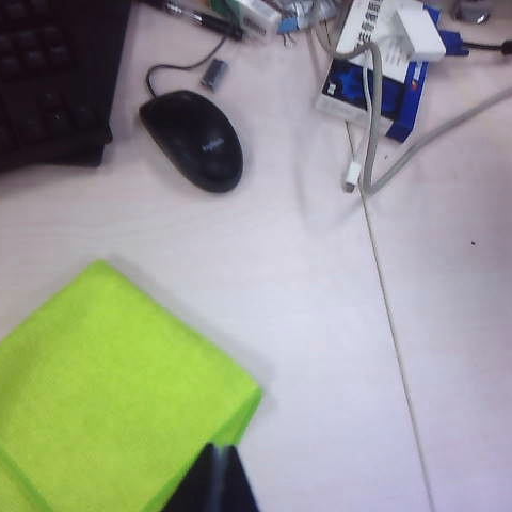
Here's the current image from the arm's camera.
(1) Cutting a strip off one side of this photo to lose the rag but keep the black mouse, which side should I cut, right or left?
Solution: Left
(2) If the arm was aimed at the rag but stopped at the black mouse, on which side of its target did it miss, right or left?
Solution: Right
